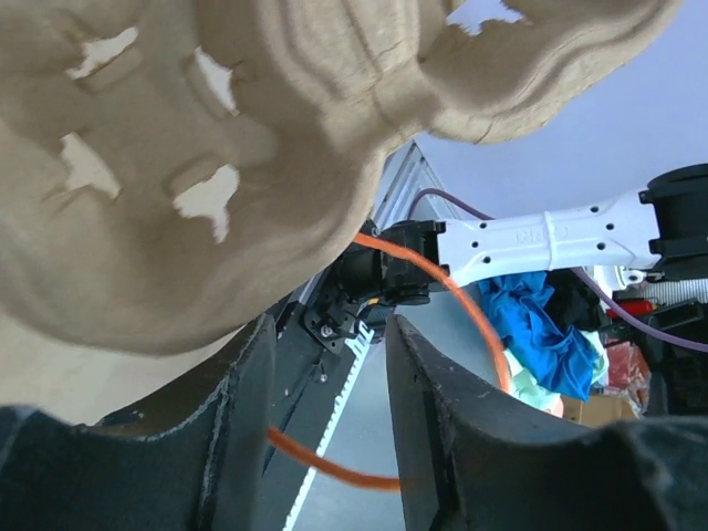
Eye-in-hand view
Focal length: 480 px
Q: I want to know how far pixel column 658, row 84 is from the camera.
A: Approximately 62.8 cm
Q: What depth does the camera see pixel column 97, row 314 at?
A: Approximately 12.0 cm
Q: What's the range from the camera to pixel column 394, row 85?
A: Approximately 12.4 cm
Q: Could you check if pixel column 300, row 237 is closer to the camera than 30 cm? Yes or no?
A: Yes
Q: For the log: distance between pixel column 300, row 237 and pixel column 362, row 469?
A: Approximately 51.3 cm
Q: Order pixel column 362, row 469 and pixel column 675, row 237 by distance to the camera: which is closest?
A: Pixel column 675, row 237
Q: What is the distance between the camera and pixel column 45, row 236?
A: Approximately 11.3 cm
